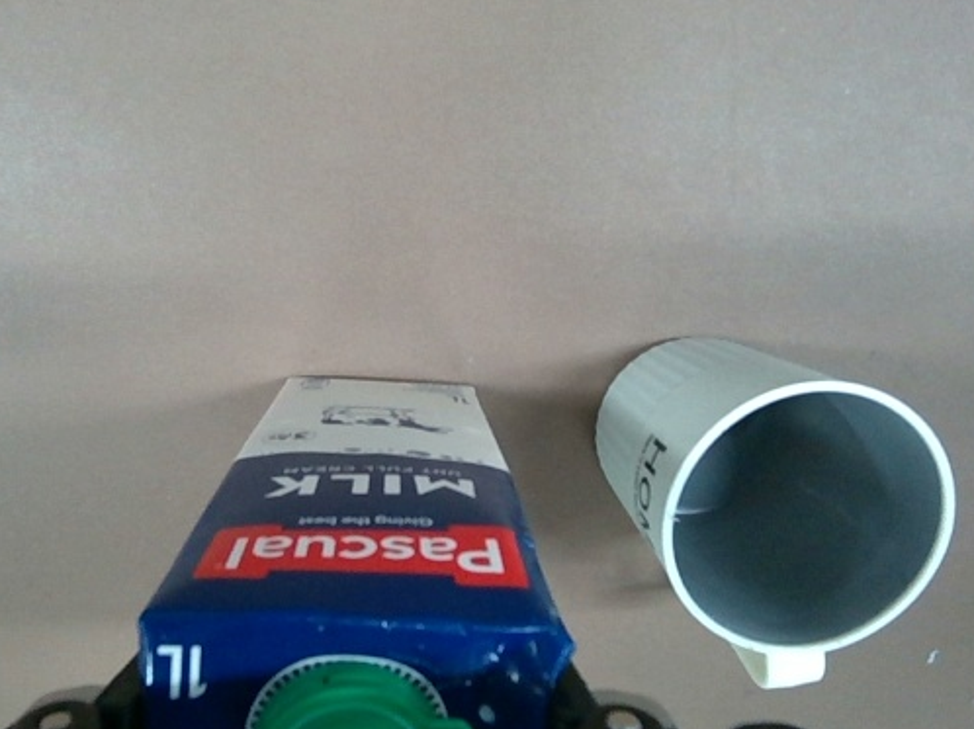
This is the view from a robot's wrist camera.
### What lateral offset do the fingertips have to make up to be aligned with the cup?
Right 152 mm

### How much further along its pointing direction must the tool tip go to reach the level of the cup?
Approximately 121 mm

